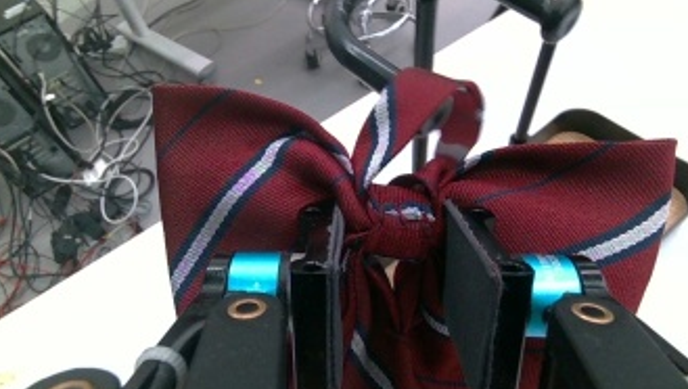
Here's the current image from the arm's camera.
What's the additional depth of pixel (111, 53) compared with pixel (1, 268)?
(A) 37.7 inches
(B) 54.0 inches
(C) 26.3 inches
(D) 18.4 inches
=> (D)
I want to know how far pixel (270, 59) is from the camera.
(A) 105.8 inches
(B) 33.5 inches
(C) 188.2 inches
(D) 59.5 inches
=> (D)
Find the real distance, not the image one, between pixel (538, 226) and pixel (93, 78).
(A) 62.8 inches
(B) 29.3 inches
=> (A)
